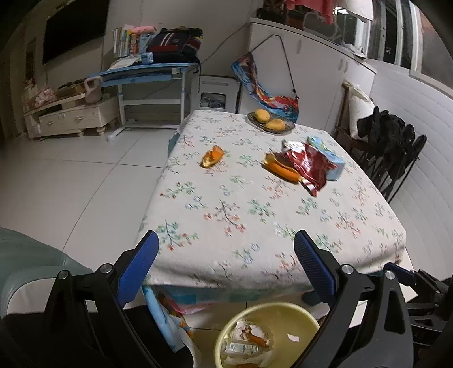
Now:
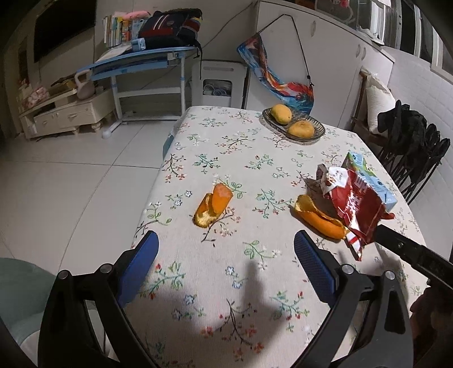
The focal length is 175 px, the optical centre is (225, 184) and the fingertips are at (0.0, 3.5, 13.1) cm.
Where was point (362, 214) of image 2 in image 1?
[314, 169]
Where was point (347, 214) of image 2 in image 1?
[302, 168]
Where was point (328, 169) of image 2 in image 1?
[287, 141]
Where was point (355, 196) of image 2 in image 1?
[309, 159]
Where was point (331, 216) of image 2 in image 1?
[287, 166]
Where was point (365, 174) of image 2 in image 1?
[320, 149]
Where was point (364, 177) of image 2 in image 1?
[318, 149]
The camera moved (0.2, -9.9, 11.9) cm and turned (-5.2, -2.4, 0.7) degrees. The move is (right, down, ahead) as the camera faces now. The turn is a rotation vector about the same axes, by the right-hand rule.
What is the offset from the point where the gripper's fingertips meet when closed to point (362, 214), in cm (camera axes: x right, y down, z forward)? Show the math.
Match in image 1: (314, 169)
Lens distortion: too large to triangulate
Estimated depth ≈ 17.8 cm
Right of the camera ≈ 18.3 cm
Down from the camera ≈ 4.0 cm
From the fingertips = (right, down, depth) − fingertips = (18.3, 4.0, 17.8) − (0.0, 3.5, 13.1) = (18.3, 0.5, 4.7) cm
Between the fingers? no
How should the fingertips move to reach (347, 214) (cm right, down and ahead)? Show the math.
Match in image 1: (302, 168)
Lens distortion: too large to triangulate
Estimated depth ≈ 18.5 cm
Right of the camera ≈ 15.9 cm
Down from the camera ≈ 4.0 cm
From the fingertips = (right, down, depth) − fingertips = (15.9, 4.0, 18.5) − (0.0, 3.5, 13.1) = (15.9, 0.5, 5.4) cm
Between the fingers? no
